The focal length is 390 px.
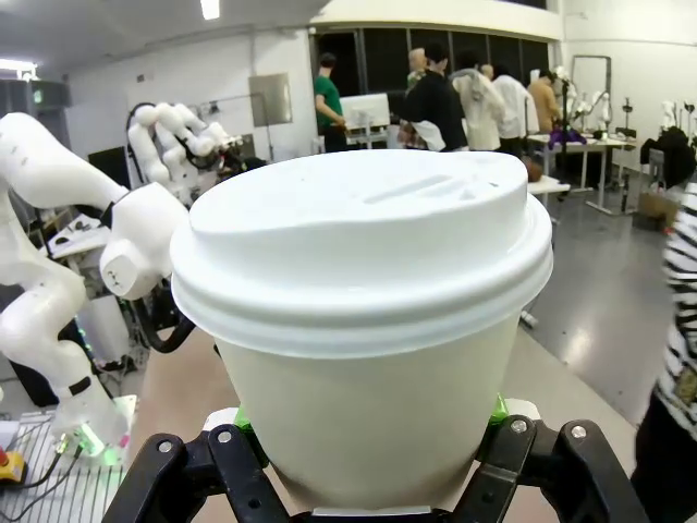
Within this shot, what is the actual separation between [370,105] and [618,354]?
13.406ft

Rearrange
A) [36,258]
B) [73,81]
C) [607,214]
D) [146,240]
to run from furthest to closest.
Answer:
[73,81]
[607,214]
[36,258]
[146,240]

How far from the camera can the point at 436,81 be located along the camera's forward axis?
2.751 m

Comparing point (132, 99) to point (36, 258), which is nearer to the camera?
point (36, 258)

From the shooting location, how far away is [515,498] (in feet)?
1.468

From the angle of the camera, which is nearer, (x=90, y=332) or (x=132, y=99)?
(x=90, y=332)

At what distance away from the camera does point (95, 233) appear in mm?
2055

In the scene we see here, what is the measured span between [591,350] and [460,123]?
1.943 meters

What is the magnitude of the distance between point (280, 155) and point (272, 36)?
6.485ft

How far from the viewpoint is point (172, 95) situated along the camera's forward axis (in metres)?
5.281

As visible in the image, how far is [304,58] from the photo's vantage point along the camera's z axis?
5712 mm

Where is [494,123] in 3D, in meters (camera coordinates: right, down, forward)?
(1.257, -1.265, 3.099)

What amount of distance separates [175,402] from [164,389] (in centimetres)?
5.7

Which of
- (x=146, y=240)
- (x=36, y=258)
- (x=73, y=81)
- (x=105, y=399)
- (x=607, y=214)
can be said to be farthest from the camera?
(x=73, y=81)

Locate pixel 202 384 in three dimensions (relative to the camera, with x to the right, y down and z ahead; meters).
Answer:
(-0.295, 0.228, 0.735)

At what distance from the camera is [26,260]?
575 mm

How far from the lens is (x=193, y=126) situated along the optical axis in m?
2.281

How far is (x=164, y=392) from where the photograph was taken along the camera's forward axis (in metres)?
0.711

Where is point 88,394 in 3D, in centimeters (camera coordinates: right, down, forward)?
(-55.7, 26.7, 68.9)

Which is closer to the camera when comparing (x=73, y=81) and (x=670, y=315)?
(x=670, y=315)

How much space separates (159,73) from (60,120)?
171.1cm

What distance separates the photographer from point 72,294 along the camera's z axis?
2.211 ft

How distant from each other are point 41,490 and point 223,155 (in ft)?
6.462
